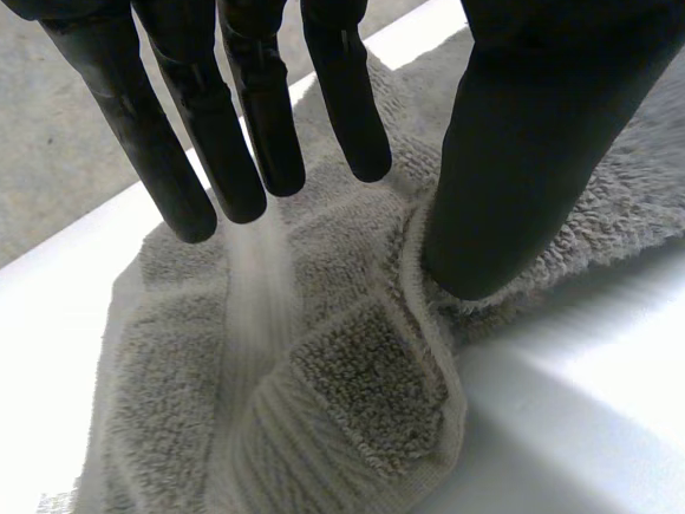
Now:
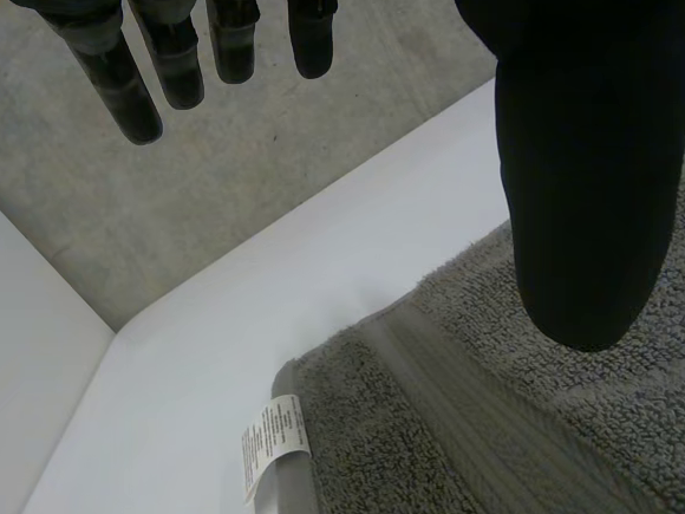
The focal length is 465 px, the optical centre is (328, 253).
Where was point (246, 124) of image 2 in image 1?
[10, 124]
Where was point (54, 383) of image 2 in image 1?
out of view
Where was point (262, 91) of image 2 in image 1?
[29, 88]
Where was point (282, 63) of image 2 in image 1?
[52, 58]
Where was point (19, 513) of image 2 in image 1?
out of view
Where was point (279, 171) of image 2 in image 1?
[57, 178]
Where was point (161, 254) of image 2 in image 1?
out of view
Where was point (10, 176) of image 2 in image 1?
out of view
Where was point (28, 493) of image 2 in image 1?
out of view
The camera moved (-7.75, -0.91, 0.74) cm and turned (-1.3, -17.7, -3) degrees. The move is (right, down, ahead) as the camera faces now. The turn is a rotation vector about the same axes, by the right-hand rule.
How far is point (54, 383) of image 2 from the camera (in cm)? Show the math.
Same point in image 1: out of view, so can't triangulate
Depth ≈ 50.0 cm
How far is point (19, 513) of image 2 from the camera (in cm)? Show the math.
Same point in image 1: out of view, so can't triangulate
Depth ≈ 37.2 cm
